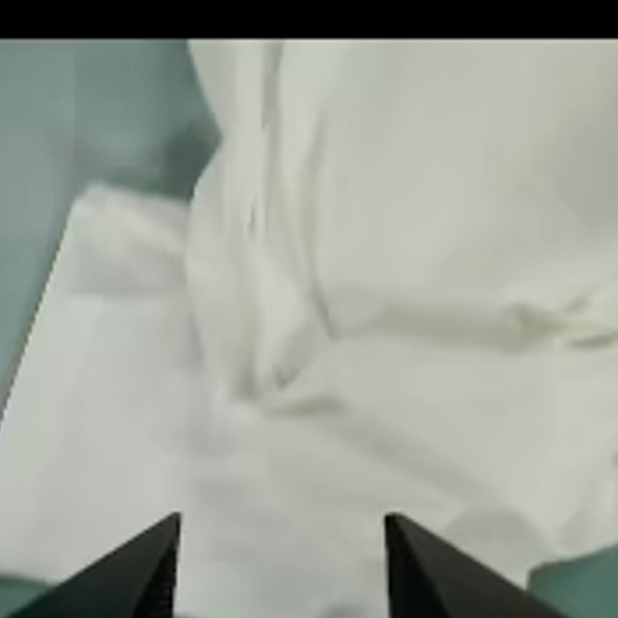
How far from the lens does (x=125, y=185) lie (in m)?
0.343

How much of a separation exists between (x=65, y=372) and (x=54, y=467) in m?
0.041

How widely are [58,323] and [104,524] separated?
3.50 inches

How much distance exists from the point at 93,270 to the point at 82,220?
21 millimetres

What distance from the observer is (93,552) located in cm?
33.9

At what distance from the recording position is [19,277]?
0.338 meters

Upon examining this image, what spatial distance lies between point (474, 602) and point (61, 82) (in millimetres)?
276

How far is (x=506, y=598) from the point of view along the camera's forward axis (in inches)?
5.58

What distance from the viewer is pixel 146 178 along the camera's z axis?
0.345 metres

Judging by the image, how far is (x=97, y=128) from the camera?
34.1cm

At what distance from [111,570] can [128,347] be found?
201mm

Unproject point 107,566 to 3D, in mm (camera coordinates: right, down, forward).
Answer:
(-39, 50, 151)

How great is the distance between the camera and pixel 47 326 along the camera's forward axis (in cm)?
33.9

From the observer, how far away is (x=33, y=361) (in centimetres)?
33.8

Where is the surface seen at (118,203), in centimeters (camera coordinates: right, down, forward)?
(-8.0, -4.4, 34.0)

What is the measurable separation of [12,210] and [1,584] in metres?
0.159

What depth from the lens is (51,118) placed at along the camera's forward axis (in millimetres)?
337

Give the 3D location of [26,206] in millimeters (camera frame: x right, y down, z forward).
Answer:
(-118, -43, 337)
